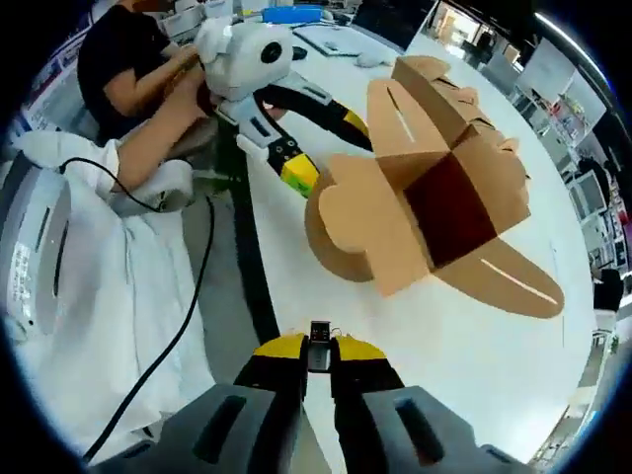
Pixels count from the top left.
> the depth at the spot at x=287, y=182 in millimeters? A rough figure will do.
168 mm
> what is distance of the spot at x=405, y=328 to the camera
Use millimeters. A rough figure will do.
187 mm
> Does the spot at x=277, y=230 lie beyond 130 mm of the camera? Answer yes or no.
Yes
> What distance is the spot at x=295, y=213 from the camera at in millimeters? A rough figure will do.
219 mm
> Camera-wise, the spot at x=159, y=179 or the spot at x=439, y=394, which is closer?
The spot at x=439, y=394
